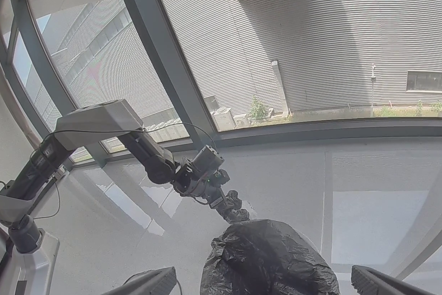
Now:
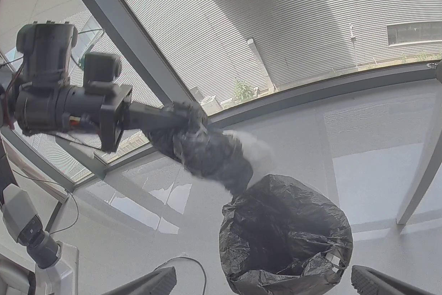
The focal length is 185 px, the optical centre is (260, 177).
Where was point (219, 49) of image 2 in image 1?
[242, 67]
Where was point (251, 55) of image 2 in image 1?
[273, 76]
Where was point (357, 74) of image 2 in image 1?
[374, 119]
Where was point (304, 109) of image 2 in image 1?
[315, 145]
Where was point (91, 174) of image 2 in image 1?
[91, 158]
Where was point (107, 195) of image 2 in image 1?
[102, 182]
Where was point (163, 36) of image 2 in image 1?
[190, 41]
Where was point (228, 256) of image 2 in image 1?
out of view
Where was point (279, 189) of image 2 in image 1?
[274, 239]
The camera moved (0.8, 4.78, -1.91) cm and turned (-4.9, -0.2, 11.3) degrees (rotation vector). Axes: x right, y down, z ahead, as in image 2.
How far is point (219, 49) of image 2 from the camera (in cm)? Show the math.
Same point in image 1: (242, 67)
Lens distortion: too large to triangulate
Depth ≈ 72.4 cm
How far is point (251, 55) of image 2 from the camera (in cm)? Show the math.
Same point in image 1: (273, 76)
Lens distortion: too large to triangulate
Depth ≈ 73.4 cm
